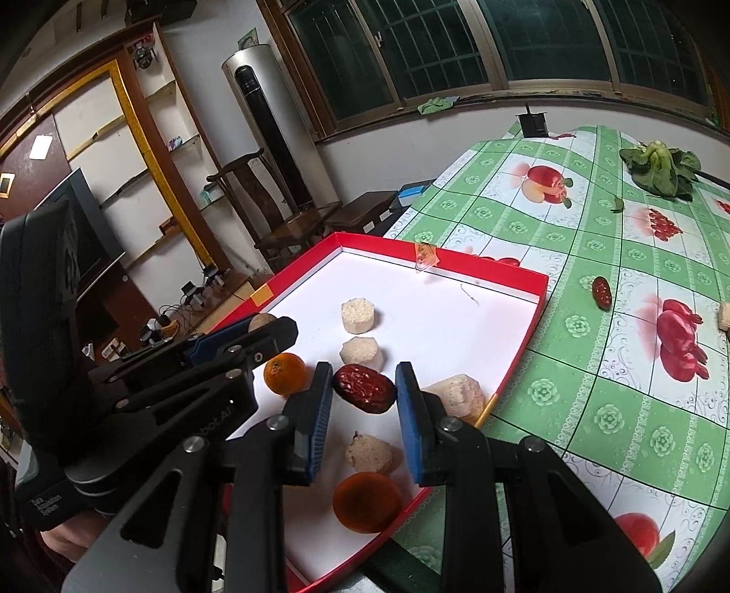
What's the camera depth reading for the spot at pixel (340, 156) in centimeters? 181 centimetres
Out of the spot at pixel (467, 347) and the spot at pixel (216, 288), which is closer in? the spot at pixel (467, 347)
If I'm looking through this camera, how far away is the spot at pixel (182, 428) in centimeters? 7 centimetres
Could you estimate how far the spot at pixel (325, 145) is from the camera in centimeters? 182 centimetres
Looking at this photo, would you say the spot at pixel (371, 133) is nearer to the camera than the spot at pixel (574, 244)? Return a boolean. false
what is distance between the spot at pixel (182, 428) and the spot at pixel (325, 145)
Answer in centimeters. 212 centimetres
